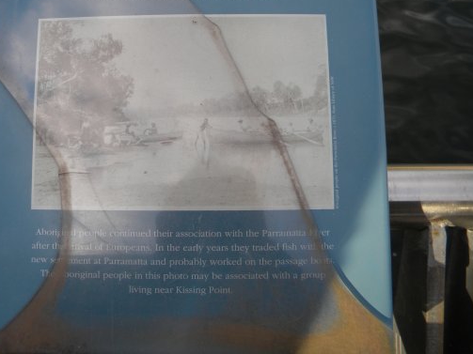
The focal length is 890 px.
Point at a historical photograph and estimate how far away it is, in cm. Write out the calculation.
Pixel: (184, 113)
Opposite edges: (35, 113), (328, 113)
Apparent size = 328 - 35 = 293 px
Actual size ≈ 27.0 cm
Depth = focal length · actual size / apparent size = 890 · 27.0 / 293 = 82.0 cm
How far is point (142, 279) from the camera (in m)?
0.809
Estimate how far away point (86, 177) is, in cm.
81.2
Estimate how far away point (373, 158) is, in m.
0.808
